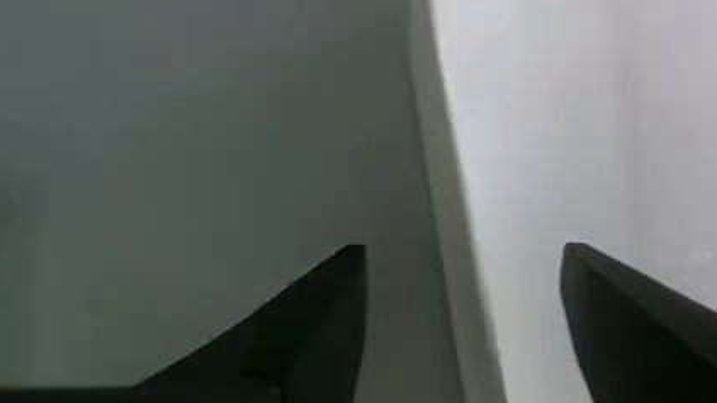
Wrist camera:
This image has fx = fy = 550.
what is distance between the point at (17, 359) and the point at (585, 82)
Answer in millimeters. 166 mm.
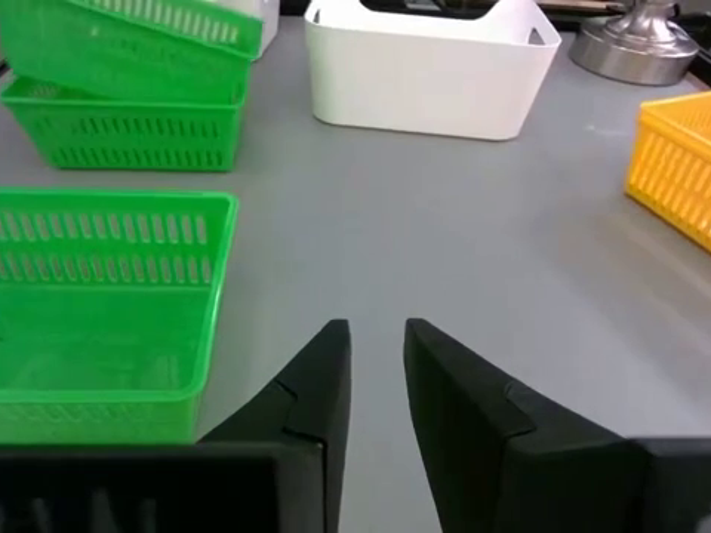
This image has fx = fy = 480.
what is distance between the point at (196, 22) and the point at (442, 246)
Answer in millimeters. 244 mm.
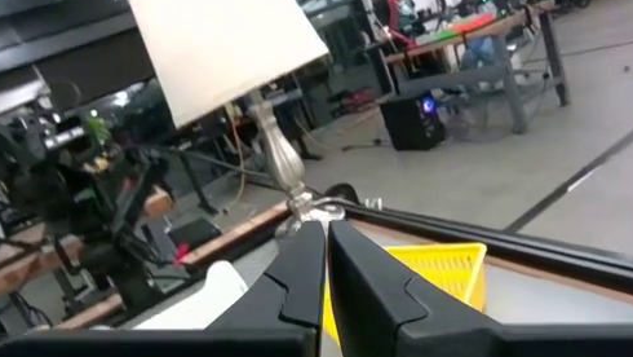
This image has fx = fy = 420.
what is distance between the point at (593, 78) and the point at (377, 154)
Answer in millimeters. 1680 mm.
